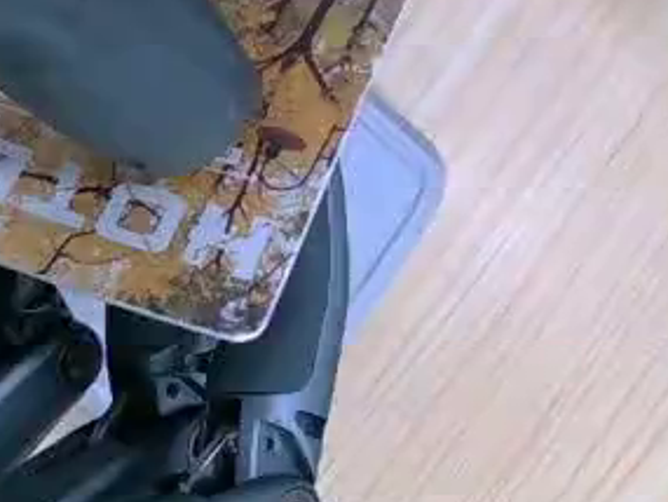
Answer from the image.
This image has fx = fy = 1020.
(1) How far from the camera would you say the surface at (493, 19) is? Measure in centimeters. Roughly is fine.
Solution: ~25 cm
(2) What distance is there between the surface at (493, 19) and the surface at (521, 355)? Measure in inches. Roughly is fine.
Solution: ~3 in
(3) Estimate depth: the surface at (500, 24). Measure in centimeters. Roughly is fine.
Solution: ~25 cm
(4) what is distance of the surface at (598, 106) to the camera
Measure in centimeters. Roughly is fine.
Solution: ~26 cm
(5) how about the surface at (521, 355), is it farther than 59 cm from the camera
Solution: no
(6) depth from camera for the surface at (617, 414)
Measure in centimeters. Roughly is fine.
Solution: ~27 cm
